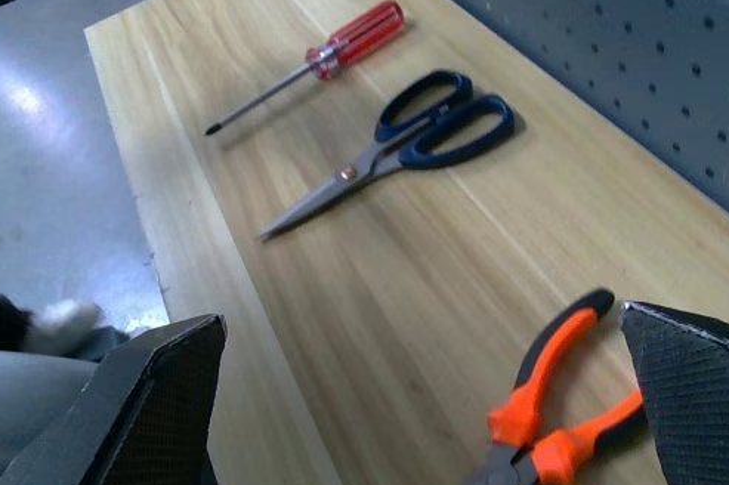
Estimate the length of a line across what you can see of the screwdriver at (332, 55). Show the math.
Actual size ≈ 17.5 cm
Edges: (210, 135), (401, 11)
Apparent size = √((401 - 210)² + (135 - 11)²) = 228 px
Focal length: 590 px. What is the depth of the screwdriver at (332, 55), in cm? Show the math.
Depth = focal length × actual size / apparent size = 590 × 17.5 / 228 = 45.3 cm
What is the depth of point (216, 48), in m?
0.498
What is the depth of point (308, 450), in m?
0.273
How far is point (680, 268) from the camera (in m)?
0.279
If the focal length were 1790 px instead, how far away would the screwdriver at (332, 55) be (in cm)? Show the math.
Depth = focal length × actual size / apparent size = 1790 × 17.5 / 228 = 137.4 cm
